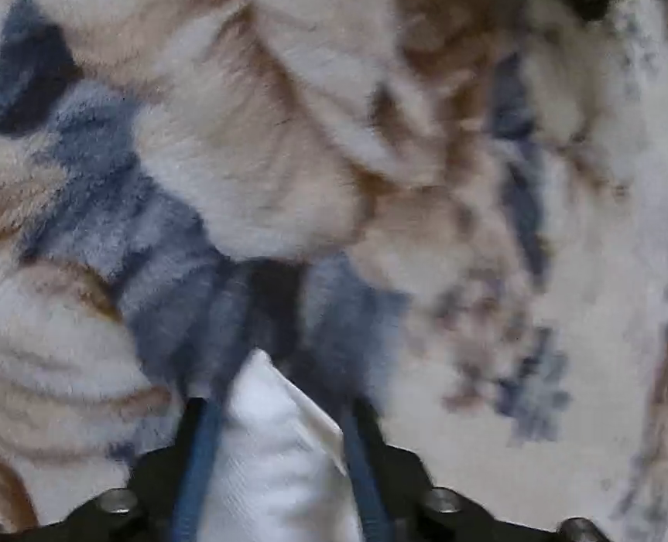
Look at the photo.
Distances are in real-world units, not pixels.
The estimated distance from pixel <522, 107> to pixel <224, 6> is 13.8 cm.
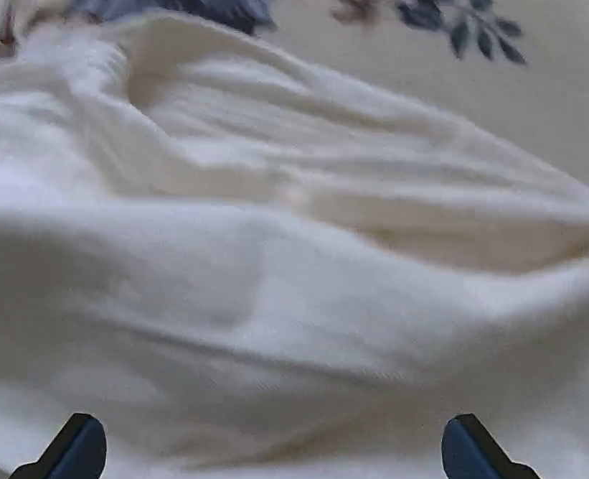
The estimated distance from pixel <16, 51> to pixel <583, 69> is 31.1 cm.
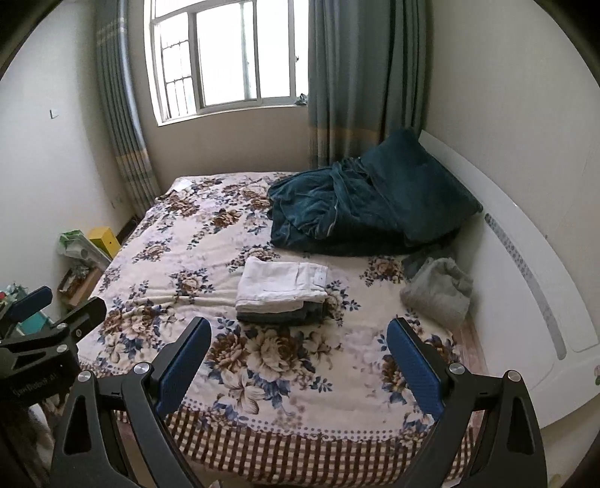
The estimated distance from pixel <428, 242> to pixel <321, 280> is 53.0 cm.
